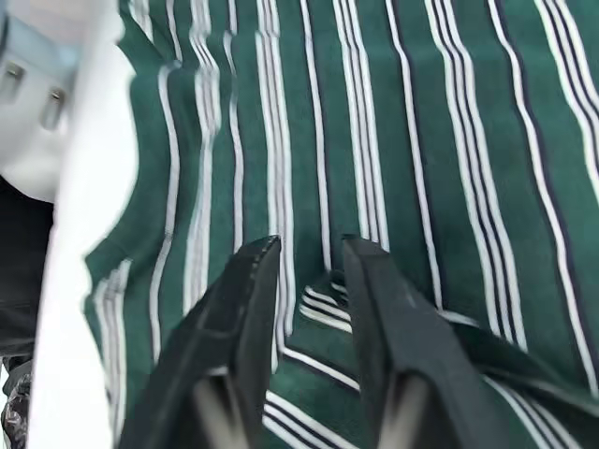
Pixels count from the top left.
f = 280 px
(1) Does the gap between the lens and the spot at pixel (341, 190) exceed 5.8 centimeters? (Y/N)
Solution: Y
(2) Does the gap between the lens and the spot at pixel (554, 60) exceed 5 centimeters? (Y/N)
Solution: Y
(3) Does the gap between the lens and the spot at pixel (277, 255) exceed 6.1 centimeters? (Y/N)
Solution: Y
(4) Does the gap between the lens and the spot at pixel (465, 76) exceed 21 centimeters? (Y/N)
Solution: N
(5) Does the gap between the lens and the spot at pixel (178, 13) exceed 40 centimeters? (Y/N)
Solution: N
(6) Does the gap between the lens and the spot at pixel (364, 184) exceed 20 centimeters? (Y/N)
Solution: N
